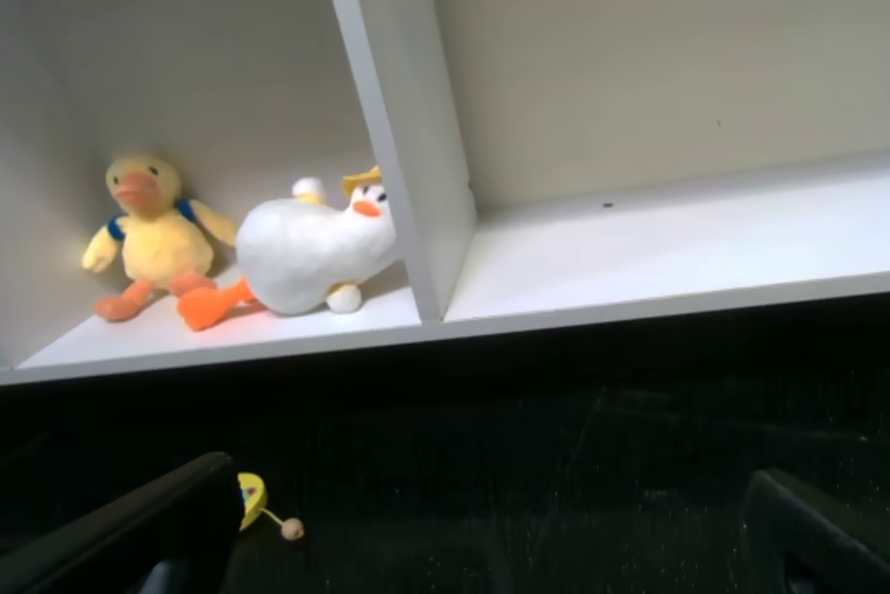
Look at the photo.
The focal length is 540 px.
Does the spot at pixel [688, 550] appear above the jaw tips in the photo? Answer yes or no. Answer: no
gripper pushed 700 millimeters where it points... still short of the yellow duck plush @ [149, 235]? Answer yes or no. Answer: no
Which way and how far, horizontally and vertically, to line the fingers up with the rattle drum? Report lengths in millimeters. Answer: left 157 millimeters, then down 194 millimeters
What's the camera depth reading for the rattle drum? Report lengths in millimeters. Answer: 340 millimeters
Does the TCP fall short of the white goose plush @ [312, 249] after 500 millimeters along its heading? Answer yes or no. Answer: no
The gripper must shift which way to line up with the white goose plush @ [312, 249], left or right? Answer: left
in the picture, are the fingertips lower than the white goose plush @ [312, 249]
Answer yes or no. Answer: yes
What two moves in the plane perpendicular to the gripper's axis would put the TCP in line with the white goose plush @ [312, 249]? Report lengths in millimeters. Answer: left 121 millimeters, then down 57 millimeters
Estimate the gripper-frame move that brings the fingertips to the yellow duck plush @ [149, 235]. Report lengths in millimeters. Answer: left 281 millimeters, then down 80 millimeters, then forward 319 millimeters
